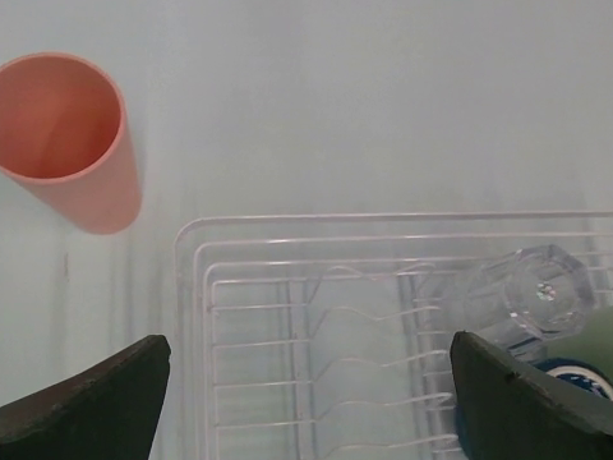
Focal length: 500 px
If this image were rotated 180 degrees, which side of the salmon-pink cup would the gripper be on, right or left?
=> left
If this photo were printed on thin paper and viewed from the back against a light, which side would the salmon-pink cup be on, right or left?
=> right
